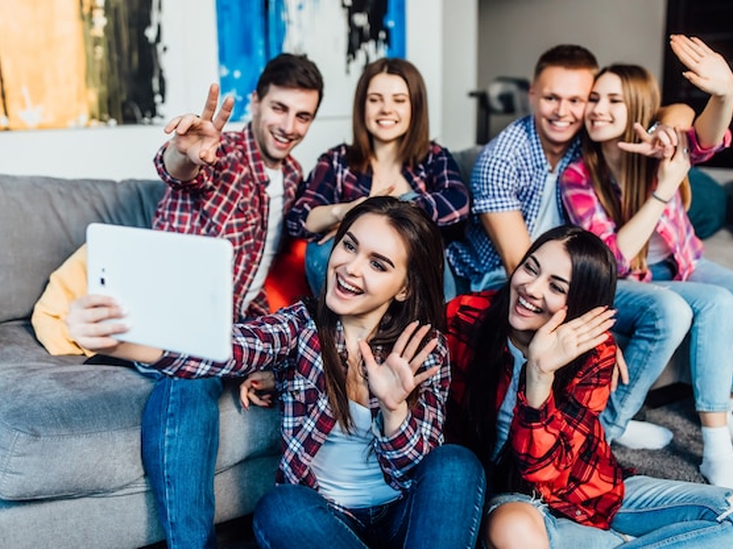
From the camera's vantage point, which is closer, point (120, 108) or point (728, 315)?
point (728, 315)

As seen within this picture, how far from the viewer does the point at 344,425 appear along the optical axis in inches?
57.2

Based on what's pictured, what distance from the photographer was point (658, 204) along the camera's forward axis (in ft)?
6.53

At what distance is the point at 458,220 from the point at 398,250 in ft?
2.38

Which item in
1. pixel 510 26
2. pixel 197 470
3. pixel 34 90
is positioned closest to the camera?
pixel 197 470

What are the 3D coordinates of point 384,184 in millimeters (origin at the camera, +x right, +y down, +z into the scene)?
(51, -255, 2213)

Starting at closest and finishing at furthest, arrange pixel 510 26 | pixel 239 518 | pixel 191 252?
pixel 191 252 → pixel 239 518 → pixel 510 26

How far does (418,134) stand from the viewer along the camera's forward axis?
87.4 inches

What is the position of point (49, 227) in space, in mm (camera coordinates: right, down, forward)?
(-855, -128, 2101)

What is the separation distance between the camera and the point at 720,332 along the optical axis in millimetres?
1975

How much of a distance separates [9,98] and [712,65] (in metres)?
2.11

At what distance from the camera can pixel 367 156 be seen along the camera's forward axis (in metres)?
2.21

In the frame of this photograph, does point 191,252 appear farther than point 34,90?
No

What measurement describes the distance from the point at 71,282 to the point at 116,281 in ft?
3.17

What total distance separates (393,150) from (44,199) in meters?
0.98

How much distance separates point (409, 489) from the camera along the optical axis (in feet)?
4.63

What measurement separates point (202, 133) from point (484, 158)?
2.87ft

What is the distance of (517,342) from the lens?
162 cm

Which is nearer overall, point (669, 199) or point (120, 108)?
point (669, 199)

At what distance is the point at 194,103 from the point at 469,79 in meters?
2.03

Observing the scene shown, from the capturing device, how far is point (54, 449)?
1464mm

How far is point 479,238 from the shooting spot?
2.26m

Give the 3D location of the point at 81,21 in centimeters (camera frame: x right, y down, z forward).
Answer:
(-96, -85, 262)
